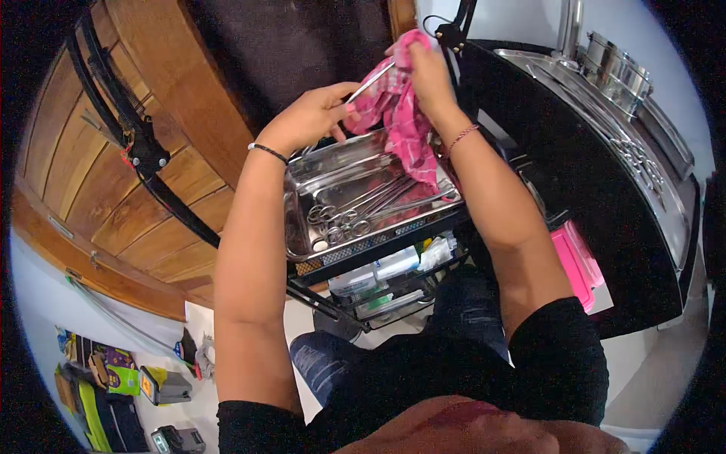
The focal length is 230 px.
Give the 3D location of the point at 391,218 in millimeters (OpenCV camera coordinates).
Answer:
(40, -18, 371)

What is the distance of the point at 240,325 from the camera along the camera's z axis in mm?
208

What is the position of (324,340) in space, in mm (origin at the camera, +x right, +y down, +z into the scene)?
(-113, 296, 568)

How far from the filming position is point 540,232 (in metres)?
0.23

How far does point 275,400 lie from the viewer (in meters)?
0.19

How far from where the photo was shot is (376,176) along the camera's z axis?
0.47m

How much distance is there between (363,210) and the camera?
1.232 feet

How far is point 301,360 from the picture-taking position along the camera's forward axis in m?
0.54

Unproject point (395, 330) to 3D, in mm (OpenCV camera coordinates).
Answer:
(131, 454, 980)

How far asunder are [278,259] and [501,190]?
277 mm

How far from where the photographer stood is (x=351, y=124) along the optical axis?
348 mm

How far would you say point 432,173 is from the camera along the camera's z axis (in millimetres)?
394

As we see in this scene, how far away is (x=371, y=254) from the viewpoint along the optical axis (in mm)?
321
